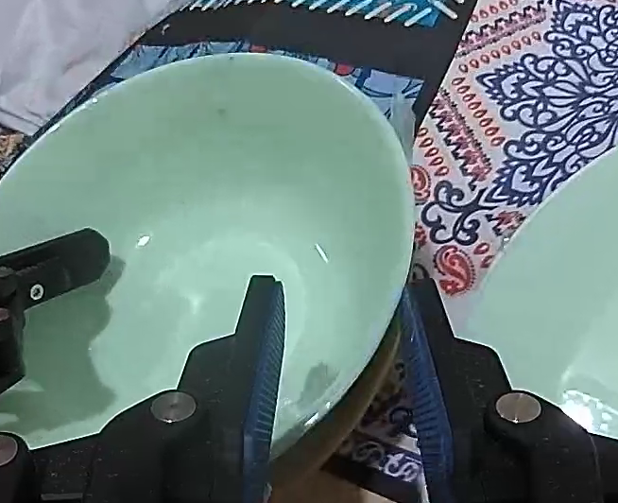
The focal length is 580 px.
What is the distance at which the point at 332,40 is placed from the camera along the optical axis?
0.247 meters

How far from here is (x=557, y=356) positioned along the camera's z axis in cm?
14.3

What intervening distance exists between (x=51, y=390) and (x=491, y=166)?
16.1 centimetres

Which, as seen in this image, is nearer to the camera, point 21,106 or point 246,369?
point 246,369

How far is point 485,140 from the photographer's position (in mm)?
203

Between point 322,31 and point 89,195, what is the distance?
0.446ft

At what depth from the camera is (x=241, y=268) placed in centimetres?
16.5

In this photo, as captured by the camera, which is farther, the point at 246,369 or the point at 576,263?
the point at 576,263

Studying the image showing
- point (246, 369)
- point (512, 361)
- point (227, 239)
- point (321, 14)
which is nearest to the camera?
point (246, 369)

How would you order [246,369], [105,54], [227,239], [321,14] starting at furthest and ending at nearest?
[105,54], [321,14], [227,239], [246,369]

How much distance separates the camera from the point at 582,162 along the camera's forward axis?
0.580 feet

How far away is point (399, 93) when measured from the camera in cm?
22.5

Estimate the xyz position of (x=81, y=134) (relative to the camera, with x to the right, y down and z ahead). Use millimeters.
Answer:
(-70, -34, 168)

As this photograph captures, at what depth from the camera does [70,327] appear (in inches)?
6.52

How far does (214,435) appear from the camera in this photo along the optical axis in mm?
77

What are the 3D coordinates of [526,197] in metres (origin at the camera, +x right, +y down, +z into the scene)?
(0.072, -0.017, 0.185)

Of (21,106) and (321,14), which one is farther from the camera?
(21,106)

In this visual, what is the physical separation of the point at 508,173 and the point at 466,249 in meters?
0.032

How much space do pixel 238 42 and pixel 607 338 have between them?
0.208 metres

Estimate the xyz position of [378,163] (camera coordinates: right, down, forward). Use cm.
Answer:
(1.6, -2.0, 13.1)

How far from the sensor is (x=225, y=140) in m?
0.164

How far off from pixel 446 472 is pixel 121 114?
140 millimetres

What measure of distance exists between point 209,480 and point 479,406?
1.54 inches
